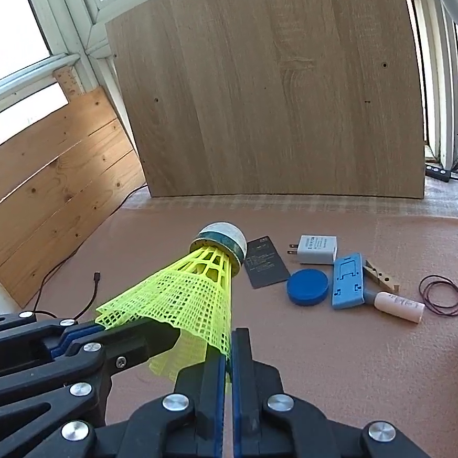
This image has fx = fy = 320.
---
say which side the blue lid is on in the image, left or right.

Right

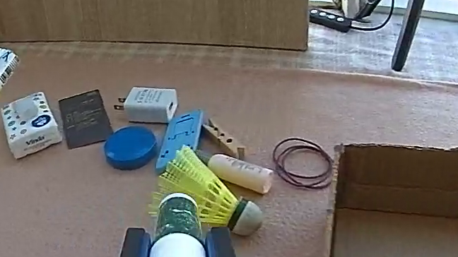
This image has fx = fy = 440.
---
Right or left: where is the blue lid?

Left

